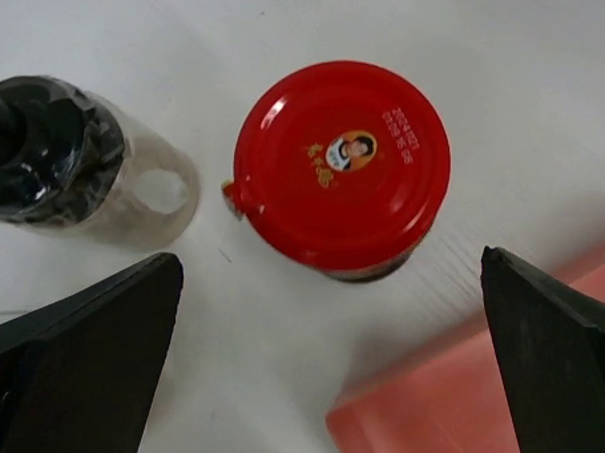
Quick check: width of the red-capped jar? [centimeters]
About 6.4 cm
